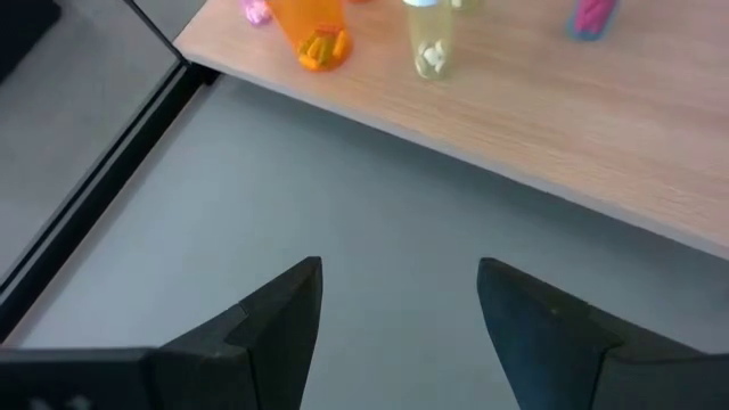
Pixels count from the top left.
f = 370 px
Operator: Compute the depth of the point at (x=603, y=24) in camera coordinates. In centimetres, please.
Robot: Approx. 20 centimetres.
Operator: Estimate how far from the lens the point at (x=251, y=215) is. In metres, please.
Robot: Approx. 0.27 metres.
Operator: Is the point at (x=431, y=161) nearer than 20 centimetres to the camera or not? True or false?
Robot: False.
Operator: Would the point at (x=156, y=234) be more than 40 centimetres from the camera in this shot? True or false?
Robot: False.
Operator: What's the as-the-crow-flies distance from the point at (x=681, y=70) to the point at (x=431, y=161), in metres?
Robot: Approx. 0.14 metres.
